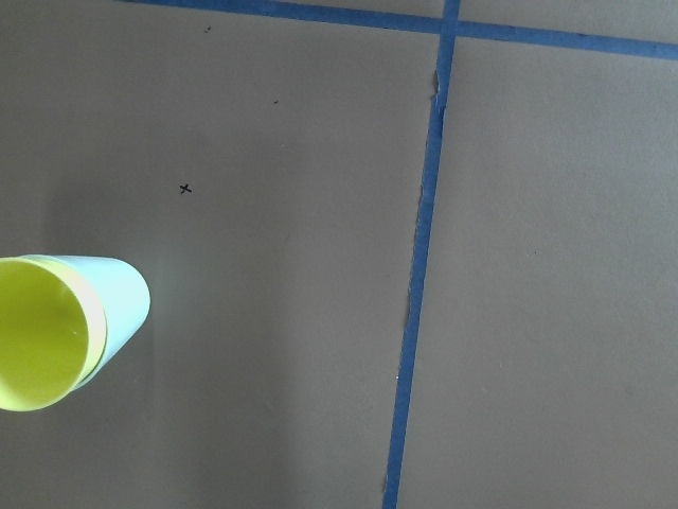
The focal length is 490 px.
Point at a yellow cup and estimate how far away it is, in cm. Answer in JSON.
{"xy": [53, 318], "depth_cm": 31.9}
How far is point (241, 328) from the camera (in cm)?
34.2
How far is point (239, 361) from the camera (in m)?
0.344
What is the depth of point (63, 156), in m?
0.331
